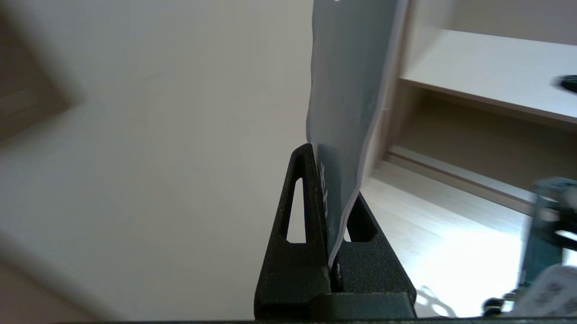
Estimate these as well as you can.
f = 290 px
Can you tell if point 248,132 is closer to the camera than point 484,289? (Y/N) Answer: Y
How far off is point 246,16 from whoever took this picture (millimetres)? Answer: 423 mm
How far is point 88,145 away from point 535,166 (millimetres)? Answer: 1497 mm
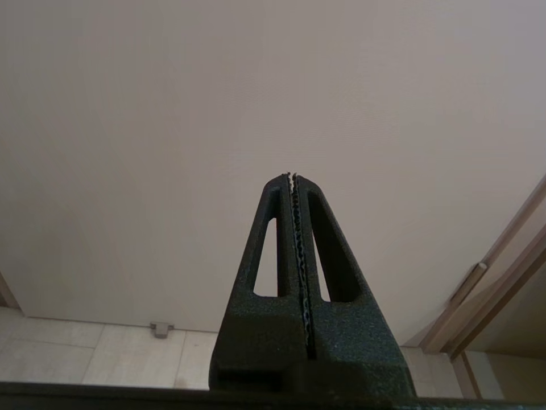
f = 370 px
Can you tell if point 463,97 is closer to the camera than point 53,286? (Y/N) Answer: Y
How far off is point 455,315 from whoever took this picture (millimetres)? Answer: 800 mm
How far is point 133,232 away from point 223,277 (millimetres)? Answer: 198 mm
